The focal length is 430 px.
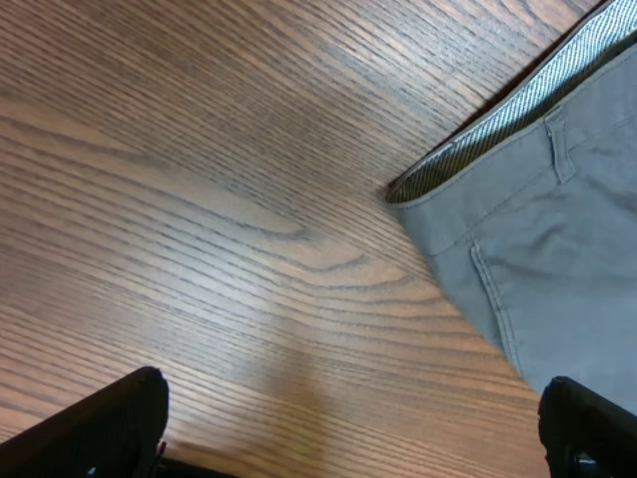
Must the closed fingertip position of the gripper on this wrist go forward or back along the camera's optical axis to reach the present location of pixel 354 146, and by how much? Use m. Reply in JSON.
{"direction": "forward", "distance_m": 0.130}

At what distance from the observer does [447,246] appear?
248mm

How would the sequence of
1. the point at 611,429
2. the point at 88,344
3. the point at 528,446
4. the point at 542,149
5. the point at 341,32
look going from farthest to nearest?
the point at 528,446 > the point at 88,344 > the point at 542,149 > the point at 341,32 > the point at 611,429

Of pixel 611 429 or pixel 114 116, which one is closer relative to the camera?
pixel 611 429

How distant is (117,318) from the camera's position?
0.268m

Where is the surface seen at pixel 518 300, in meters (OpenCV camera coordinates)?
(0.128, 0.039, 0.265)

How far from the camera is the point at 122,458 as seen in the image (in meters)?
0.084

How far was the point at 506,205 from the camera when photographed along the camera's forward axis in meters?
0.238

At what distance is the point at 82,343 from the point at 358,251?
178 millimetres

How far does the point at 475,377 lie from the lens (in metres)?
0.291

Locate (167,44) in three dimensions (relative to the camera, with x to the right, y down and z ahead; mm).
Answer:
(-69, -90, 205)

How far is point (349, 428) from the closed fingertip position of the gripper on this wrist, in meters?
0.238

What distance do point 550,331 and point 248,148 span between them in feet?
0.738

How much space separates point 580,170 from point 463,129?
7.4cm

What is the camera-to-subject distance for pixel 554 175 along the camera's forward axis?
0.231m

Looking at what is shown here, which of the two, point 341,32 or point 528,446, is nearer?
point 341,32

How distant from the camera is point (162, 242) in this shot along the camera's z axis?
0.247 m

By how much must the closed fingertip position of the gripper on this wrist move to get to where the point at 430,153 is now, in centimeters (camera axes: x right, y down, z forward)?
(5.2, -8.0, 13.1)

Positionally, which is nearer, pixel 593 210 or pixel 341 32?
pixel 341 32

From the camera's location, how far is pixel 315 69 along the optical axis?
0.209 meters

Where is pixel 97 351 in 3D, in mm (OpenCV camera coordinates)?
(-136, 69, 278)

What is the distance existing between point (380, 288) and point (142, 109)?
0.525 ft

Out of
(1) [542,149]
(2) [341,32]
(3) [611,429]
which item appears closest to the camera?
(3) [611,429]

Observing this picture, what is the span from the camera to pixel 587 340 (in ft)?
0.916

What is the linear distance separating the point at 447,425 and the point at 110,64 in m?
0.308

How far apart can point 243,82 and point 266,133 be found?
1.02 inches

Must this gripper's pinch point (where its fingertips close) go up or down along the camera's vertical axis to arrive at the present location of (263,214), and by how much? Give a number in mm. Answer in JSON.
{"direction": "up", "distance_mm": 47}
